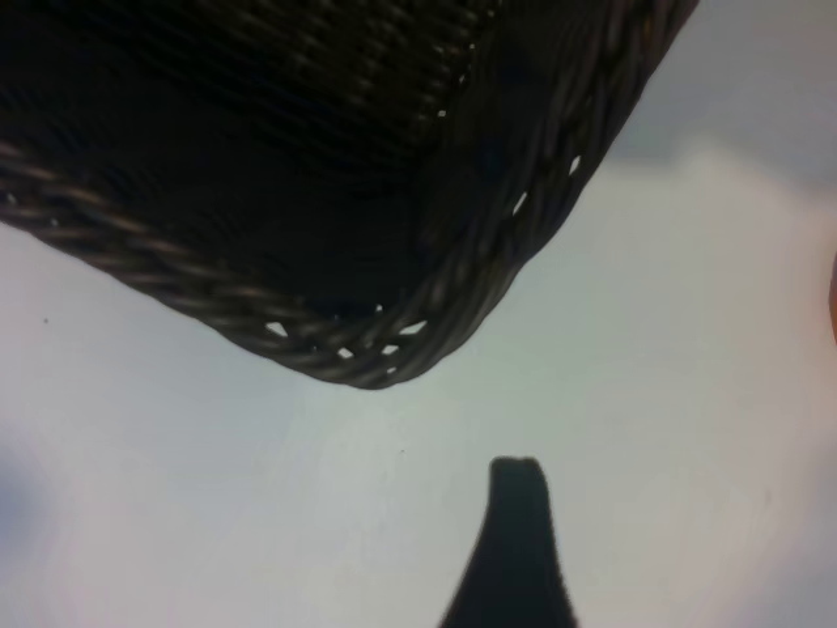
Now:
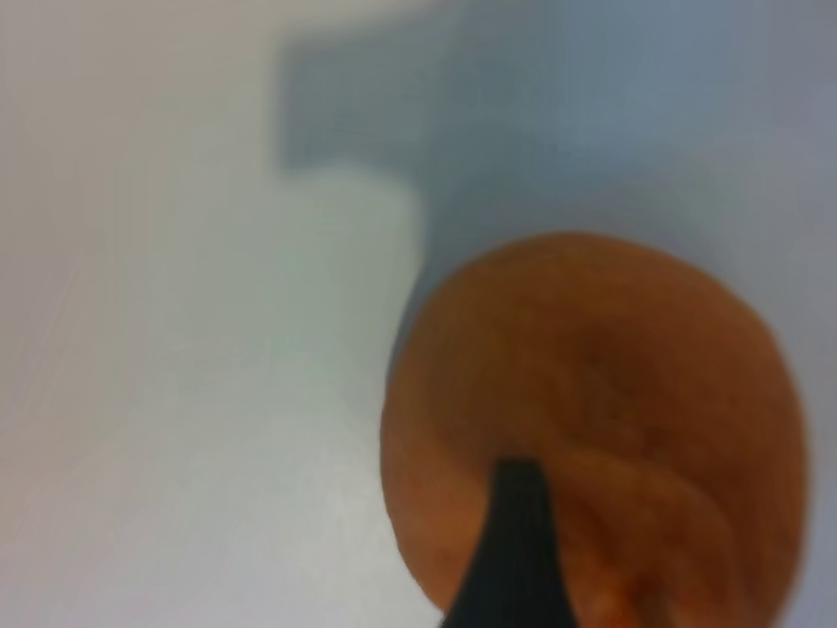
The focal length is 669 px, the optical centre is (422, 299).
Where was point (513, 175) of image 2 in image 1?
out of view
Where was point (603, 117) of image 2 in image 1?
out of view
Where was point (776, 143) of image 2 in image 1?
out of view
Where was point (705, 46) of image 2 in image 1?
out of view
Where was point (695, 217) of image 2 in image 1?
out of view
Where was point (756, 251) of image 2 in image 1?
out of view
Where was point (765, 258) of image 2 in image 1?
out of view
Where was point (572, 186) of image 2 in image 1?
out of view
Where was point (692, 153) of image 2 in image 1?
out of view
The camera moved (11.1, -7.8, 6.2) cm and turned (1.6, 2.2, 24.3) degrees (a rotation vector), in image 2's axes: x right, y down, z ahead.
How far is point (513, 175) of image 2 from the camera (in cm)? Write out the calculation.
In image 1: out of view, so can't triangulate
Depth ≈ 19.5 cm
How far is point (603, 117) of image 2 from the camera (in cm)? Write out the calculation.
In image 1: out of view, so can't triangulate
Depth ≈ 19.3 cm
